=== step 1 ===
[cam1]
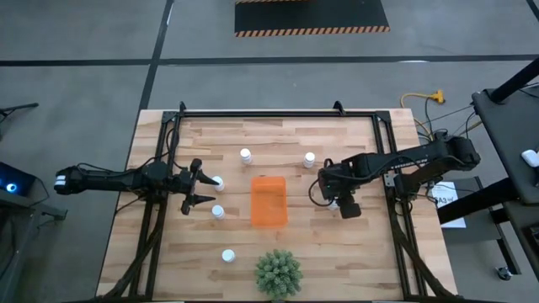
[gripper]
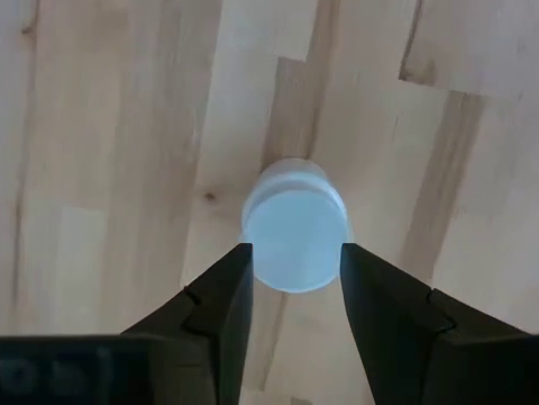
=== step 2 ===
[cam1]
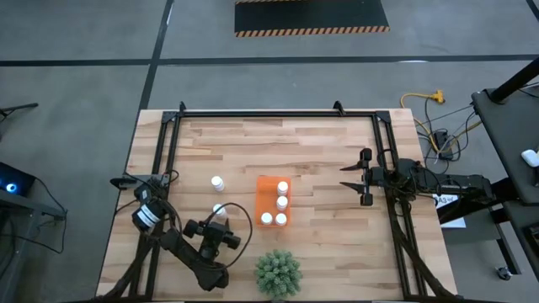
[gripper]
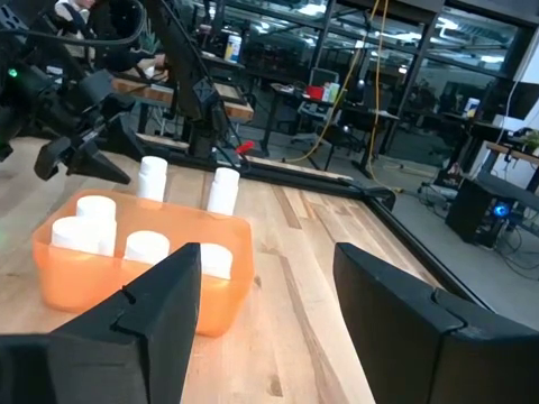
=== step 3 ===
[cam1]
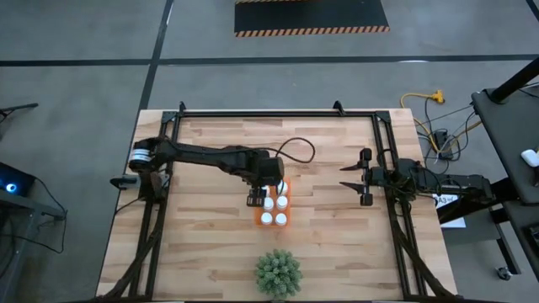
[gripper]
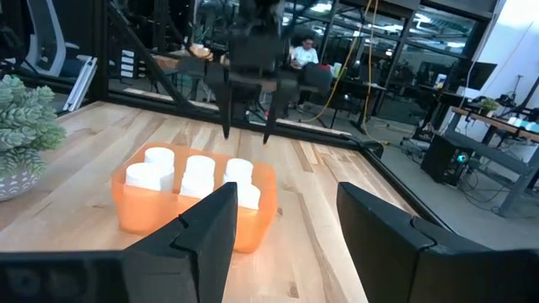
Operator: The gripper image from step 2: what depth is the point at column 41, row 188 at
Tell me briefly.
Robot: Approximately 19.4 in.
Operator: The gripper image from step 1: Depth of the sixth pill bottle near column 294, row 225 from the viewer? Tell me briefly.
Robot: Maybe 4.6 in.
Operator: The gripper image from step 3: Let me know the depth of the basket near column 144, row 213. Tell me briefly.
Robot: Maybe 11.7 in.
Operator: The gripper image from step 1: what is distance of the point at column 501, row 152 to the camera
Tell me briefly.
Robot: It's about 6.9 in away.
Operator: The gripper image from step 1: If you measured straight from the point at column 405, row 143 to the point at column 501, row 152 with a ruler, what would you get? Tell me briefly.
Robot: It's about 1.8 in.
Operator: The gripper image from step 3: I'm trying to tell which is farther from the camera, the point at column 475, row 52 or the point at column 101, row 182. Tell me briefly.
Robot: It's the point at column 475, row 52.
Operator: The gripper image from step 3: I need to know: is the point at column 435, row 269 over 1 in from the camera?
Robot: yes
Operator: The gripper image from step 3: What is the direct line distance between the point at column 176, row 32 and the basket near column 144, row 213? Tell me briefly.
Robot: Somewhere around 69.9 in.
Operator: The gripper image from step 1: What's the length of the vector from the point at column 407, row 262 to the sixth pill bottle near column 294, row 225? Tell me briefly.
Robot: Roughly 4.0 in.
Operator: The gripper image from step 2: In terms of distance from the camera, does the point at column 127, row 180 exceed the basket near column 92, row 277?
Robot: yes
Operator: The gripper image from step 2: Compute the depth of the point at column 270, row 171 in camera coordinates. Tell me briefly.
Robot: Roughly 31.8 in.
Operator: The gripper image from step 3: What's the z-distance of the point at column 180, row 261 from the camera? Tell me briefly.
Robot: Maybe 2.0 in.
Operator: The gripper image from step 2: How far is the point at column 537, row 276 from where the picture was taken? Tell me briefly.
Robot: It's 107.9 in away.
